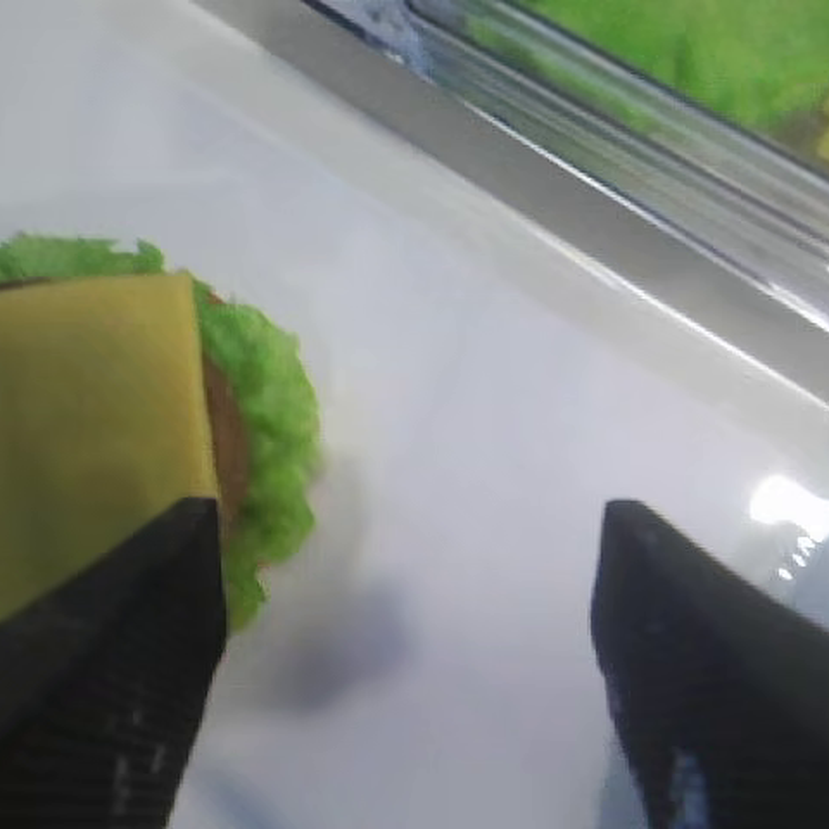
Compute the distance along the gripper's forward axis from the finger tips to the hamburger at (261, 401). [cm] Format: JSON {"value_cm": 8.7}
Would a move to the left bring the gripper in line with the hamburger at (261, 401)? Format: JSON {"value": true}
